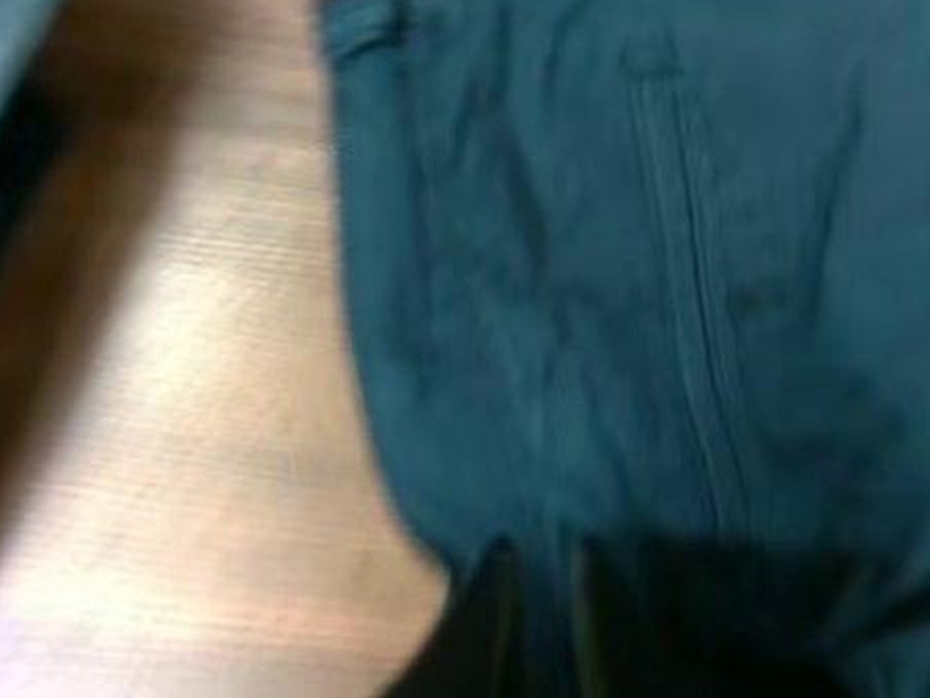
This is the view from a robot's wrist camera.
Tell me how the hand must move, in its own frame, to be at the navy cloth seen at (778, 202). Give it in inches. Round it. Format: JSON Positive means right and up and forward. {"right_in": 3, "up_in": 1, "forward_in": 5}
